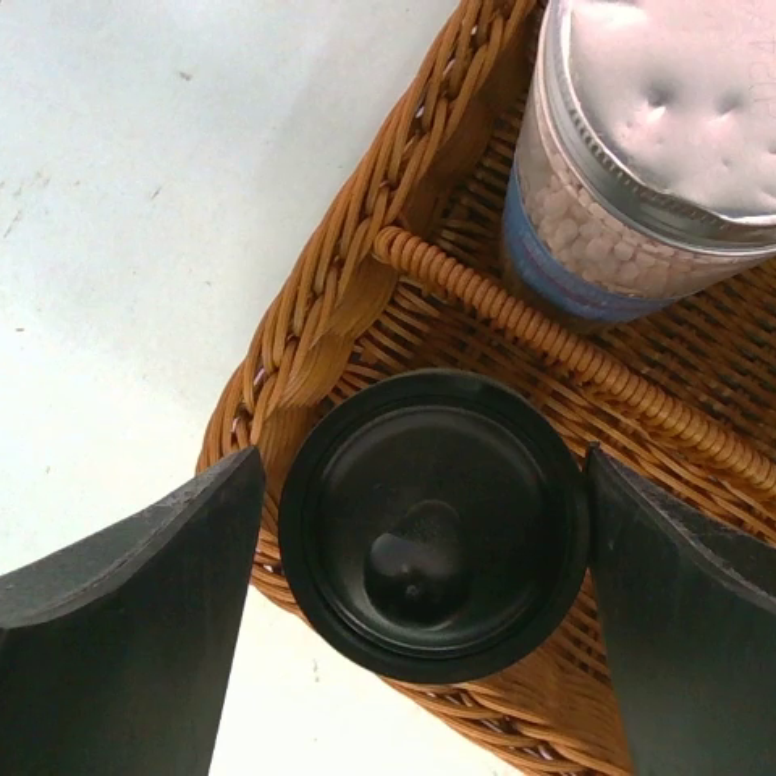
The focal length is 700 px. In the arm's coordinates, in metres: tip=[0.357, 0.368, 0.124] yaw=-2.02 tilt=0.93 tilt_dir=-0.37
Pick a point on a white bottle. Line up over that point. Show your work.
White bottle: pixel (434, 521)
Going straight down, the gripper lands at: (418, 467)
Offset right in the picture ≈ 0.004 m
Offset up in the picture ≈ -0.009 m
Picture right, in the arm's axes = (cos(yaw), sin(yaw)) = (cos(-2.02), sin(-2.02)) = (-0.434, -0.901)
Picture up, in the arm's axes = (-sin(yaw), cos(yaw)) = (0.901, -0.434)
Move = offset right × picture right + offset up × picture up = 0.004 × (-0.434, -0.901) + (-0.009) × (0.901, -0.434) = (-0.010, 0.000) m
Target = tip + move = (0.357, 0.368) + (-0.010, 0.000) = (0.347, 0.368) m
Length of the move = √((-0.010)² + 0.000²) = 0.010 m
Lined up before the move (within 0.02 m)? 0.010 < 0.02, so yes
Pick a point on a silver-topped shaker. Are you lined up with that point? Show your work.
Silver-topped shaker: pixel (738, 113)
Going straight down, the gripper lands at: (418, 467)
Offset right in the picture ≈ 0.050 m
Offset up in the picture ≈ 0.053 m
Picture right, in the arm's axes = (cos(yaw), sin(yaw)) = (cos(-2.02), sin(-2.02)) = (-0.434, -0.901)
Picture up, in the arm's axes = (-sin(yaw), cos(yaw)) = (0.901, -0.434)
Move = offset right × picture right + offset up × picture up = 0.050 × (-0.434, -0.901) + 0.053 × (0.901, -0.434) = (0.026, -0.068) m
Target = tip + move = (0.357, 0.368) + (0.026, -0.068) = (0.383, 0.300) m
Length of the move = √(0.026² + (-0.068)²) = 0.073 m
Lined up (within 0.02 m)? 0.073 ≥ 0.02, so no
